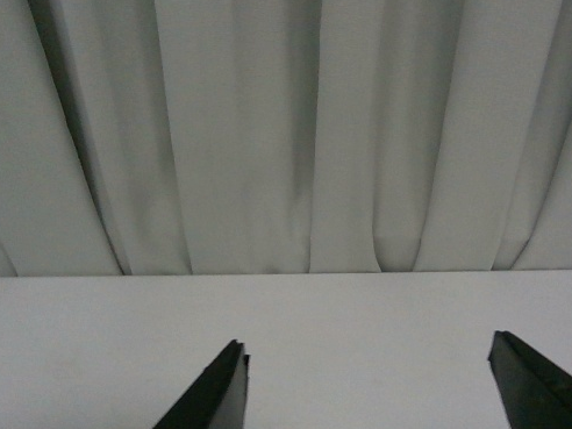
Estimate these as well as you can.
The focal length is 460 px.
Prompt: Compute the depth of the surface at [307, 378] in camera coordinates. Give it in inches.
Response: approx. 17.0 inches

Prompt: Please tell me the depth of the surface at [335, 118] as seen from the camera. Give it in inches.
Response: approx. 17.5 inches

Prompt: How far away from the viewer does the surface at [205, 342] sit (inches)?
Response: approx. 18.9 inches

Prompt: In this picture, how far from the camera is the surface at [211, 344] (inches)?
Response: approx. 18.9 inches

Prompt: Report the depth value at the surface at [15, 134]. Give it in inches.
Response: approx. 18.8 inches

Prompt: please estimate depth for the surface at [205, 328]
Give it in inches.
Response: approx. 19.7 inches

